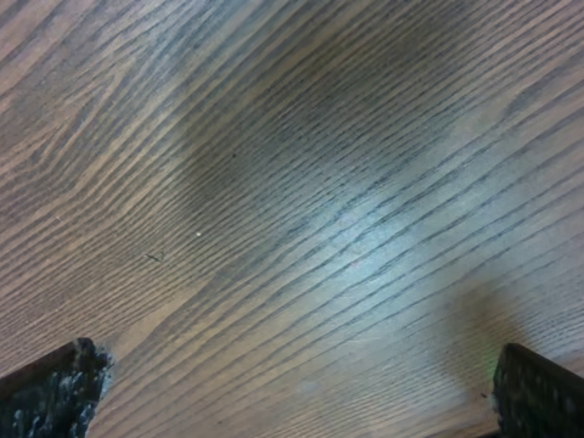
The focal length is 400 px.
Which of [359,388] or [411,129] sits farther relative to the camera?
[359,388]

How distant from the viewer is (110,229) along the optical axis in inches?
7.33

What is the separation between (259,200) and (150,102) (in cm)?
5.9

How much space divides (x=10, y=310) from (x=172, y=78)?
160mm

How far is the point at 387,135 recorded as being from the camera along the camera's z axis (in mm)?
159

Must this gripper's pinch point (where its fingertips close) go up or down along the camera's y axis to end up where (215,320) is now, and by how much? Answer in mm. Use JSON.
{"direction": "down", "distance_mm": 20}

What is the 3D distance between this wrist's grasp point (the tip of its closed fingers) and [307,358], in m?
0.14

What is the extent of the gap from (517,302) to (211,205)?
0.16 metres

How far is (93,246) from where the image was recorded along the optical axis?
0.628ft

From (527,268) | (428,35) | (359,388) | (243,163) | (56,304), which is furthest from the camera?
(359,388)

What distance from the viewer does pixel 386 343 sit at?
0.22 m

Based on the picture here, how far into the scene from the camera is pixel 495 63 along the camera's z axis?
0.469ft

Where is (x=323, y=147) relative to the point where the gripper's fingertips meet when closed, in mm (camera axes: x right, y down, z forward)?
(10, -64, 67)

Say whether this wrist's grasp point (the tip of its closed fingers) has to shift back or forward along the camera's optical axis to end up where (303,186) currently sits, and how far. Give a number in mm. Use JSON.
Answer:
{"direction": "forward", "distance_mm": 77}

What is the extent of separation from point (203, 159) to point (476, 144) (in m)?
0.11

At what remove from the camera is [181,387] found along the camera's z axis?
243 mm

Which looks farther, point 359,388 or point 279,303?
point 359,388

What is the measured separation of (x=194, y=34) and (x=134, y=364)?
18.6 cm

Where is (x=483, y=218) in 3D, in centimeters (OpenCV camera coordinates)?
(8.7, 0.0, 17.6)

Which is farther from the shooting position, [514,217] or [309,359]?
[309,359]

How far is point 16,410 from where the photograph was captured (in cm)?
6.6

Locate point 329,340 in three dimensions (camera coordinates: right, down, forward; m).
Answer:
(0.021, 0.067, 0.218)

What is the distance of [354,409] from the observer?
250 millimetres

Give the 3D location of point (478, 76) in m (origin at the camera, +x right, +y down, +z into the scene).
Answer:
(0.070, -0.054, 0.145)

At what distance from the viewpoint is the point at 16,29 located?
0.14 meters

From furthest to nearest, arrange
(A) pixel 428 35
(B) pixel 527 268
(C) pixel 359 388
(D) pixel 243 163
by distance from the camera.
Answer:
1. (C) pixel 359 388
2. (B) pixel 527 268
3. (D) pixel 243 163
4. (A) pixel 428 35

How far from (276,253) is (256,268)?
0.01 meters
